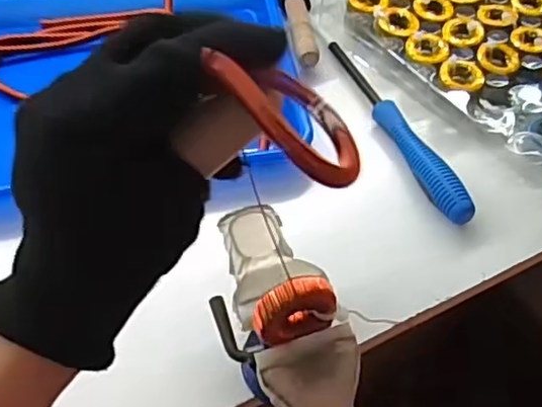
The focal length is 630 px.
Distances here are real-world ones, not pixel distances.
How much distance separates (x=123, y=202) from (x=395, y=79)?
0.399 m

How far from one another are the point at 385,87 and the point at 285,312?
33.4cm

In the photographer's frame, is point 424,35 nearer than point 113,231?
No

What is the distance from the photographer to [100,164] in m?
0.239

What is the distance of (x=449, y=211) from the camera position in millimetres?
471

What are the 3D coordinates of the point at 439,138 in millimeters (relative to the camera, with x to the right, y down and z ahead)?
(160, -62, 579)

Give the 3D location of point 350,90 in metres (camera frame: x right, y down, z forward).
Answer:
(0.076, -0.105, 0.586)

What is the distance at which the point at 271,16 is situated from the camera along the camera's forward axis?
0.639 m

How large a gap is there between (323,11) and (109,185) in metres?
0.446

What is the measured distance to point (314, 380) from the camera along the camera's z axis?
32.4 cm

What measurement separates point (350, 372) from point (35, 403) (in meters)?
0.147

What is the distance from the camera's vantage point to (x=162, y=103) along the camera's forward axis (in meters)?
0.233

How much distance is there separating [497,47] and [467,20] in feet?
0.137

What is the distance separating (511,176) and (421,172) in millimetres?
84

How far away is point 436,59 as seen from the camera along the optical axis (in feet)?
1.818

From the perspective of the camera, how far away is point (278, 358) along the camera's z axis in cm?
32.7

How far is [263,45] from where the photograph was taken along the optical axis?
241 millimetres

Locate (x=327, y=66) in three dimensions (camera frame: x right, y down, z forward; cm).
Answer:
(5.6, -13.1, 60.7)

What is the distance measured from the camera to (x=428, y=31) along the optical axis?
1.886ft
